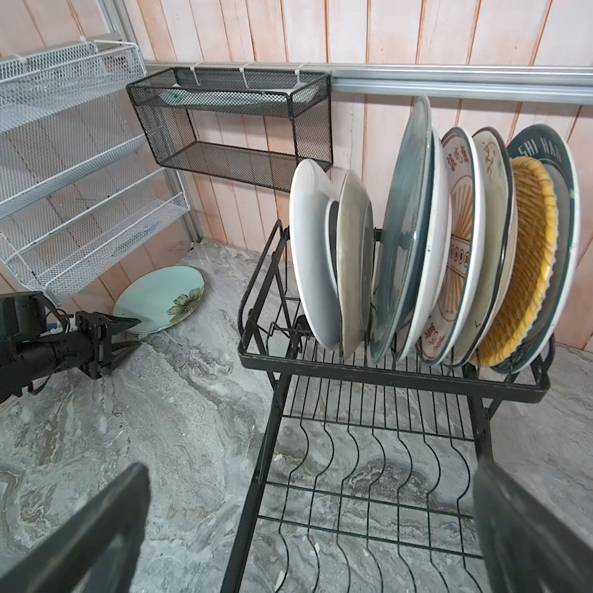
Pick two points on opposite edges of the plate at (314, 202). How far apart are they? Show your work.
True size ≈ 15.0 cm
Edge pixels: (312, 160), (317, 340)
Size in pixels = sqrt((317 - 312)^2 + (340 - 160)^2) = 180 px
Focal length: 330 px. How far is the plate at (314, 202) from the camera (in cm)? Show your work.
Distance from the camera = focal length * true size / size in pixels = 330 * 15.0 / 180 = 27.5 cm
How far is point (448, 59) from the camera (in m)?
0.45
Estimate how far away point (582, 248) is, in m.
0.50
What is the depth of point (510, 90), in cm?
40.4
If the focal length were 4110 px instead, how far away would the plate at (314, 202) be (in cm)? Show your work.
Distance from the camera = focal length * true size / size in pixels = 4110 * 15.0 / 180 = 342.5 cm
